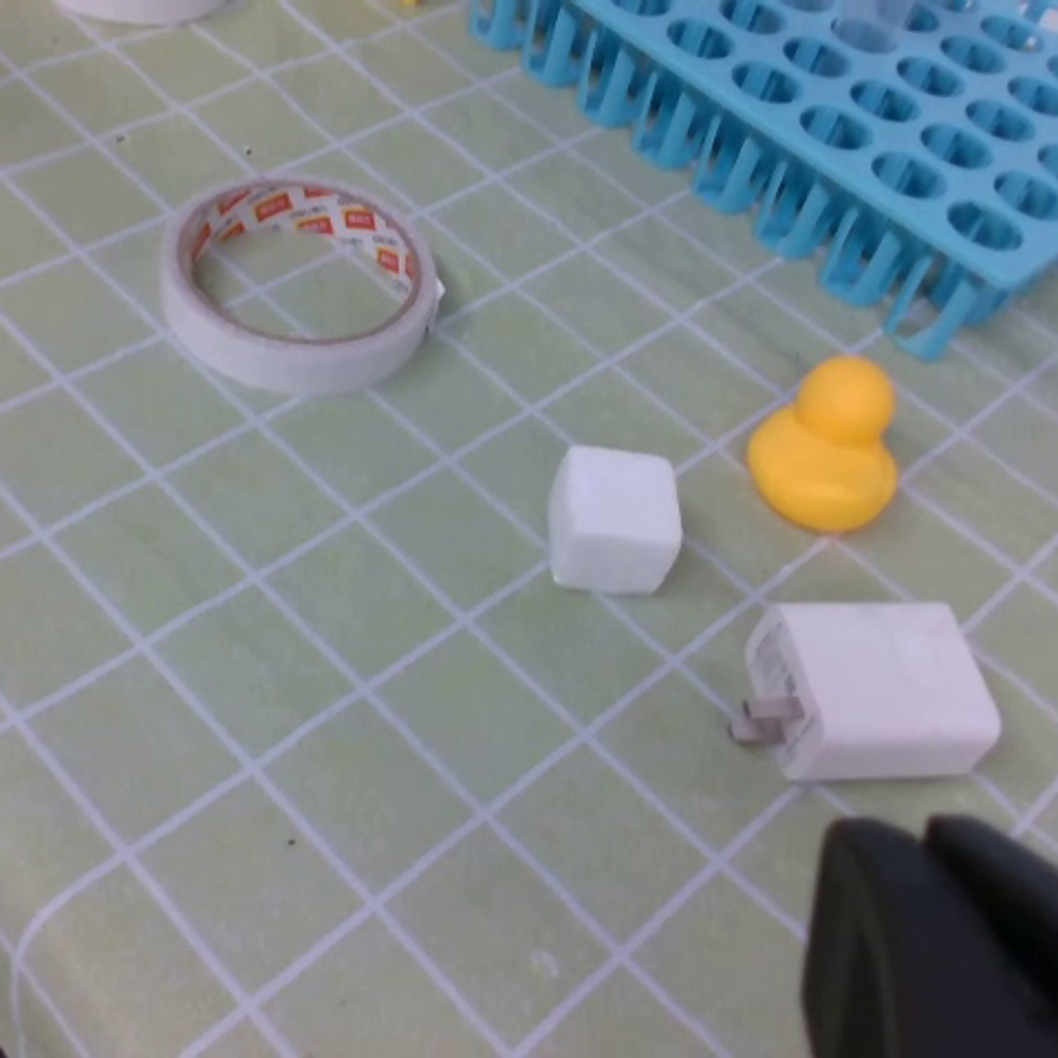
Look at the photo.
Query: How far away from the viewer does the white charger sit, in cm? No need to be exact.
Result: 37
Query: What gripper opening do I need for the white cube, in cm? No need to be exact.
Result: 4
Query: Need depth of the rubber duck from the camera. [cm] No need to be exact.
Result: 44
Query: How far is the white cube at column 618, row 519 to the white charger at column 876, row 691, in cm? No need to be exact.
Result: 9
